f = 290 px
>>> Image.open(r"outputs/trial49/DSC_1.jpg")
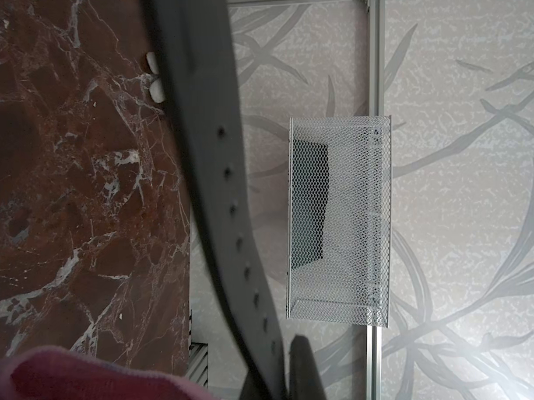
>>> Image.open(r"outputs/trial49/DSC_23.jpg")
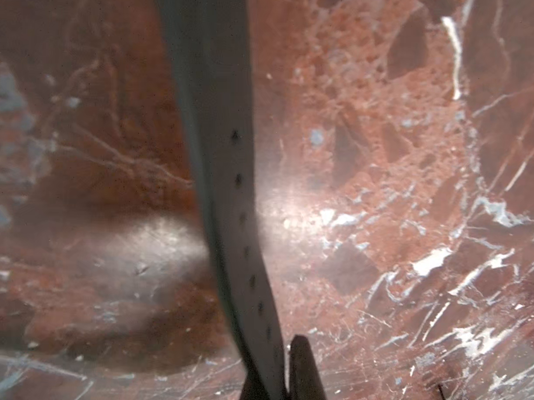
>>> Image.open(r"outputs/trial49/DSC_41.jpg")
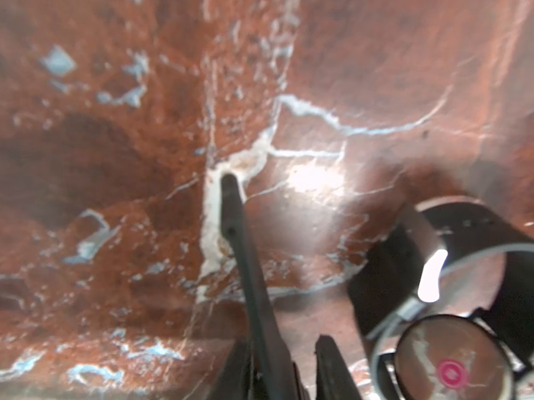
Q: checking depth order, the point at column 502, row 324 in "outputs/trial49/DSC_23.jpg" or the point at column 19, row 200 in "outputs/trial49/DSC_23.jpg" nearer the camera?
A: The nearer one is the point at column 19, row 200 in "outputs/trial49/DSC_23.jpg".
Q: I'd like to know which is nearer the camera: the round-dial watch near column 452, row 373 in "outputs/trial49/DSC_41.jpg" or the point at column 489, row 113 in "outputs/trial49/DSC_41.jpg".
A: I'd say the point at column 489, row 113 in "outputs/trial49/DSC_41.jpg".
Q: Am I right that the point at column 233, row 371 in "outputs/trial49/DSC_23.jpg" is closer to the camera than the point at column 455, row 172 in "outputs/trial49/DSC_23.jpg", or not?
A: no
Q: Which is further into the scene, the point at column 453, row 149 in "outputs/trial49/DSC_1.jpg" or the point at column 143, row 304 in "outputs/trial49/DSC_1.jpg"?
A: The point at column 453, row 149 in "outputs/trial49/DSC_1.jpg" is farther.
